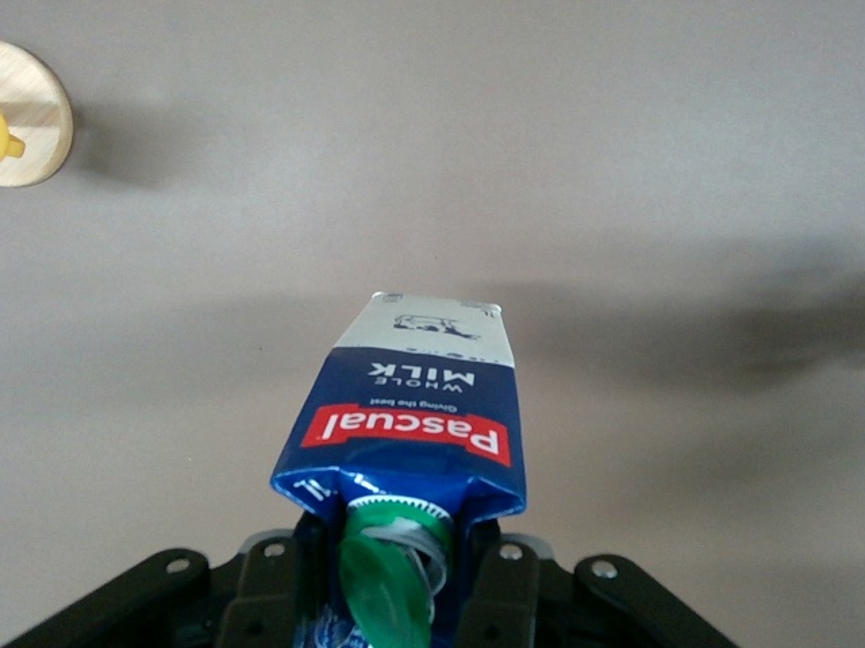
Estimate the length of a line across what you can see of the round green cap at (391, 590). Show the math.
Actual size ≈ 2.0 cm
Edge pixels: (343, 594), (424, 588)
Size in the image = √((424 − 343)² + (594 − 588)²) = 81 px
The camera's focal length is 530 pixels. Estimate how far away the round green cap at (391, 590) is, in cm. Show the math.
Depth = focal length × actual size ÷ size in the image = 530 × 2.0 ÷ 81 = 13.1 cm
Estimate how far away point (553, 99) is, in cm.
49.4
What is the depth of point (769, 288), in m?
0.532
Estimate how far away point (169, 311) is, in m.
0.545
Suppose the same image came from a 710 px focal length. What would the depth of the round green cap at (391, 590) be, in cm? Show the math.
Depth = focal length × actual size ÷ size in the image = 710 × 2.0 ÷ 81 = 17.5 cm
